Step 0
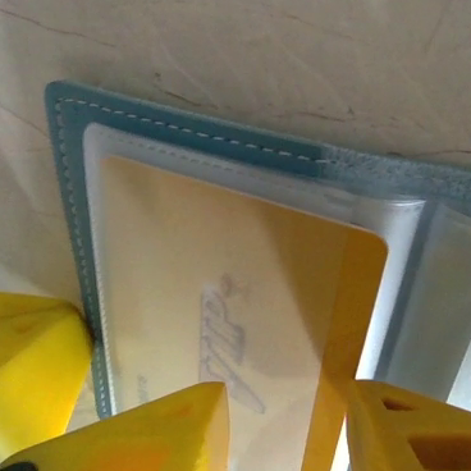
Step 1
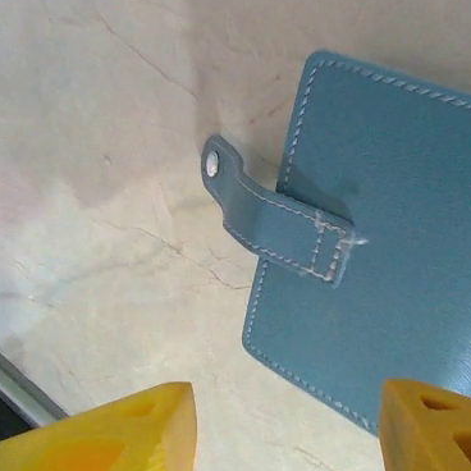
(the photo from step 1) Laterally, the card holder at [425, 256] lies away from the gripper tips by 38mm to the right.
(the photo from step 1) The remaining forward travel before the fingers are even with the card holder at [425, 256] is 49mm.
